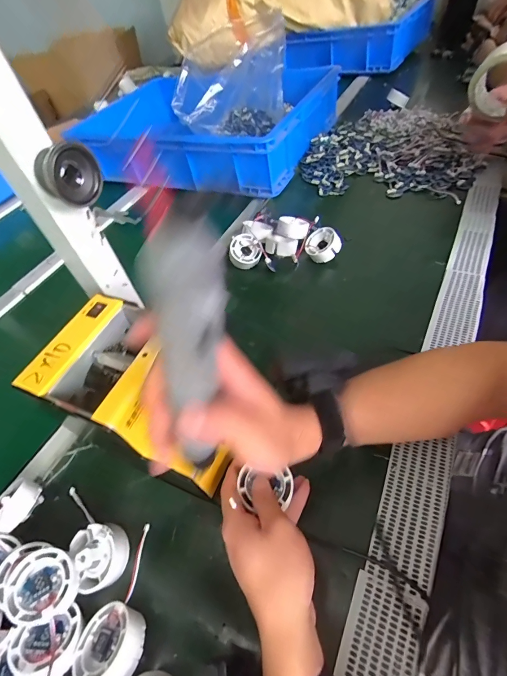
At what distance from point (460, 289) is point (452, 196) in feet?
0.793

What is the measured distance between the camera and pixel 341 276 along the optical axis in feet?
1.872

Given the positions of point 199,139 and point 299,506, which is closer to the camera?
point 299,506

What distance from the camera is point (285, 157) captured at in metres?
0.708

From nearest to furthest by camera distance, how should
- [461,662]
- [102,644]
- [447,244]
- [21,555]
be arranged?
[102,644] < [21,555] < [461,662] < [447,244]

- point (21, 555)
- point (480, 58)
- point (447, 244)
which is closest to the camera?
point (21, 555)

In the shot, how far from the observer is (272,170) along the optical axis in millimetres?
678

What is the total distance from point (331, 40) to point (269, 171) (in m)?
0.726

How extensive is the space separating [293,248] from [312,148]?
0.360 meters

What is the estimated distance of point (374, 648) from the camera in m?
0.270

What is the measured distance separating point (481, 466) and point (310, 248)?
41.8 centimetres

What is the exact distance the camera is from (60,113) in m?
2.178

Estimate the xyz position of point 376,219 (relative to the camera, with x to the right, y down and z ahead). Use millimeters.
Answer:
(232, -223, 637)

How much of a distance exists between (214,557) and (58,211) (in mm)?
366

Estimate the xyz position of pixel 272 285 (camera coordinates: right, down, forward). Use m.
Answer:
(0.031, -0.088, 0.565)

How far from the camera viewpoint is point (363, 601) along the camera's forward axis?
0.944ft

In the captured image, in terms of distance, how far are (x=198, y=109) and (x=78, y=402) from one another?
23.85 inches

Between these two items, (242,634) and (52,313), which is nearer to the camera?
(242,634)

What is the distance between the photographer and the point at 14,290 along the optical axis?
2.213ft

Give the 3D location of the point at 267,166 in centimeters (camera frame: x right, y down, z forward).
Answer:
(2.7, -34.0, 67.0)

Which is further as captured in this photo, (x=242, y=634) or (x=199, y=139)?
(x=199, y=139)

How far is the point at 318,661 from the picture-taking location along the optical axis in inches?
9.20

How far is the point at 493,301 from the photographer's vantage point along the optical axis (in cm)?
62.7
